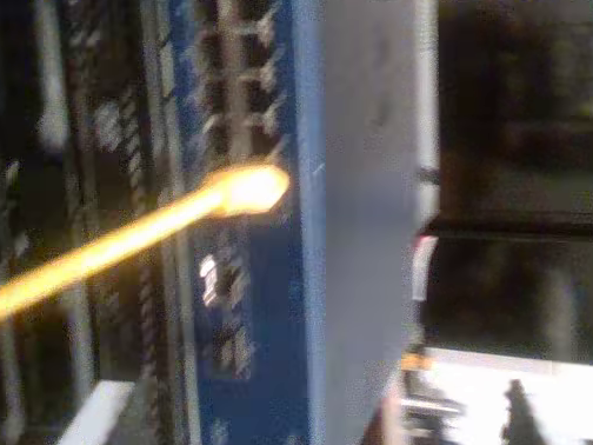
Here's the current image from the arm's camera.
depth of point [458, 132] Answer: 1346 millimetres
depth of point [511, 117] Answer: 1315 millimetres
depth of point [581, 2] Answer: 1236 millimetres
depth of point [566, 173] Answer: 1303 millimetres
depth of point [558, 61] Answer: 1271 millimetres
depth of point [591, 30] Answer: 1242 millimetres
